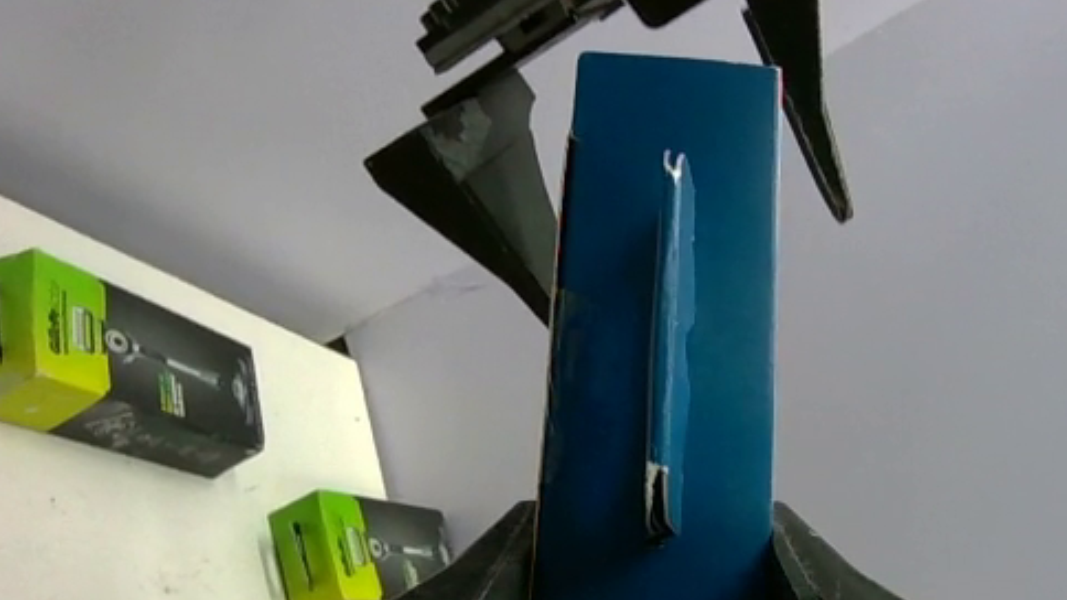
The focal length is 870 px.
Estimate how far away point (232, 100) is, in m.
0.66
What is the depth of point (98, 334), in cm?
56.3
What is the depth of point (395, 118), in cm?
72.5
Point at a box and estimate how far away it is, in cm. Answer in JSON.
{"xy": [78, 360], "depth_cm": 53.9}
